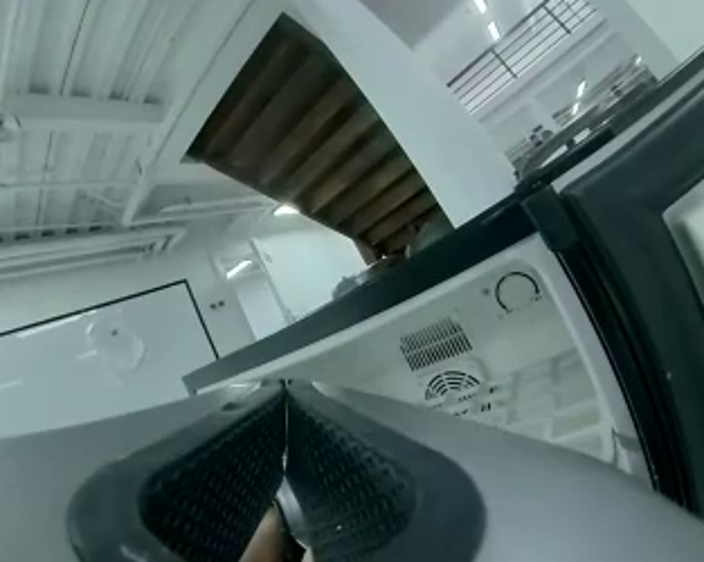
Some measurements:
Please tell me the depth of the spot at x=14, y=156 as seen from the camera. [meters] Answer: Roughly 1.344 meters from the viewpoint.
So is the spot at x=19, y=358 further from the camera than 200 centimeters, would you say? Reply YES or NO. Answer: NO
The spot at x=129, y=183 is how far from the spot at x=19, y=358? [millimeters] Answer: Just about 1508 millimeters.
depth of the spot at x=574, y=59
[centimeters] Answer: Close to 421.9 centimeters.
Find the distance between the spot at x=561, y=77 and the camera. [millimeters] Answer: 4481 millimeters or so.
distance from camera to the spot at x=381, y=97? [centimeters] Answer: 127.5 centimeters or so.
